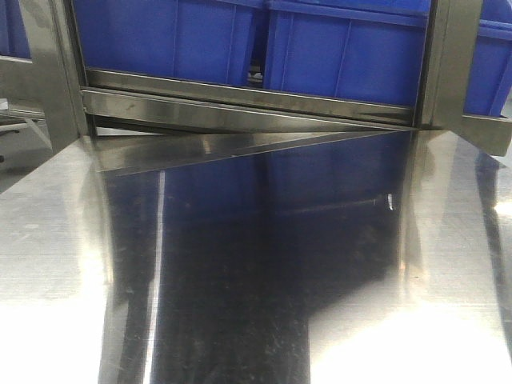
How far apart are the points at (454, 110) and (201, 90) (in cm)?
43.0
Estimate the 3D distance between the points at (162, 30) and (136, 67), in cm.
8.6
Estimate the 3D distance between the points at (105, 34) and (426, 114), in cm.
58.0
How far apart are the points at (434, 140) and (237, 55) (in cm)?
38.1
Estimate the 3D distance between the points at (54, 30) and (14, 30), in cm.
16.1
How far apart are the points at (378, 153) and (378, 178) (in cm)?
5.2
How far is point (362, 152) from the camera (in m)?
0.768
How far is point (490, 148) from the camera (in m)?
0.739
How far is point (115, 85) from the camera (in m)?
0.693
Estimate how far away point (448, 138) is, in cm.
67.1
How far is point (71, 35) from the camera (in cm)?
63.8
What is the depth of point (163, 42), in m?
0.716
